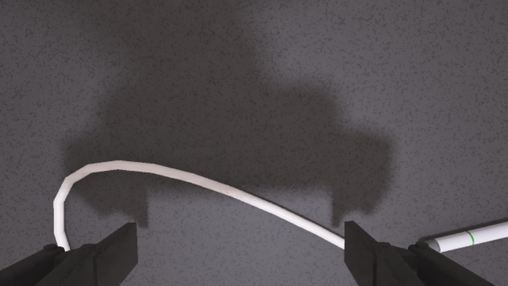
### In the camera on the hand, point (481, 38) is how much up or down from the gripper center line in mm? Leave out the unit. Count up as positive.
+109

### Which do the jaws come closer to, the pen at (469, 237) or point (173, 238)?
point (173, 238)

### Compute the left/right, up/down and forward/back components of the move to point (349, 89), in the hand frame. Give it in mm. Leave out the unit. Positive means right and up and forward.
(+62, +81, +28)

### How far must the end effector move forward until its tips are level with point (481, 38) in mm? Leave out the unit.
27

### Is point (481, 38) left or right of the robot hand?
right

